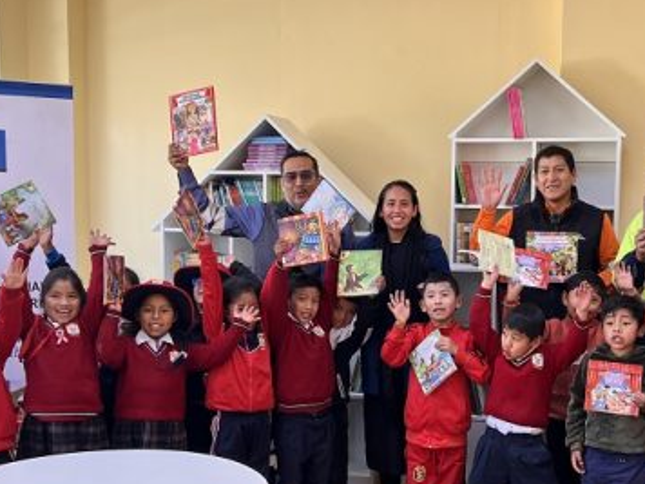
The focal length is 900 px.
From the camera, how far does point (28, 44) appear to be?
618 cm

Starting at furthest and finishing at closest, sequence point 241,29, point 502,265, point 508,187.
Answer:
point 241,29 > point 508,187 > point 502,265

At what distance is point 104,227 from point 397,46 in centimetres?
233

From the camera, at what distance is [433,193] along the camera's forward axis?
5487mm

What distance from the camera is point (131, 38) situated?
611 cm

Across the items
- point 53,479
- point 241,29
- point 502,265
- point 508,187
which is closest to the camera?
point 53,479

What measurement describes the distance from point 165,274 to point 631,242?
2.90m

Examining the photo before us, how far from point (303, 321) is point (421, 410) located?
2.12 ft

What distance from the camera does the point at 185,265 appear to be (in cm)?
440

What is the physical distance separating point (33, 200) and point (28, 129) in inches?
38.2

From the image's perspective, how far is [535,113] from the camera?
5.14 meters

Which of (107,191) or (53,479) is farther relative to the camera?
(107,191)

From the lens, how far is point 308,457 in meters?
3.98

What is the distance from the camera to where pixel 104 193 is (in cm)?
623

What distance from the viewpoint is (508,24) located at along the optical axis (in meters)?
5.30

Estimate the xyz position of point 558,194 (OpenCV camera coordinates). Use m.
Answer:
(1.04, -0.21, 3.90)

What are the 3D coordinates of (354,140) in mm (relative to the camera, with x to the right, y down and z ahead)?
(202, -624, 5627)

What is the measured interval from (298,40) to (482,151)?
140cm

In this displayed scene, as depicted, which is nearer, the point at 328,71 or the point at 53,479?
the point at 53,479

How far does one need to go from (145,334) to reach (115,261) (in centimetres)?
33

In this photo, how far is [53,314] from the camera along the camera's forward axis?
3.72 metres

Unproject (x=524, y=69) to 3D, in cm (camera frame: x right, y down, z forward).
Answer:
(109, -93, 482)

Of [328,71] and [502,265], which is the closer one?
[502,265]
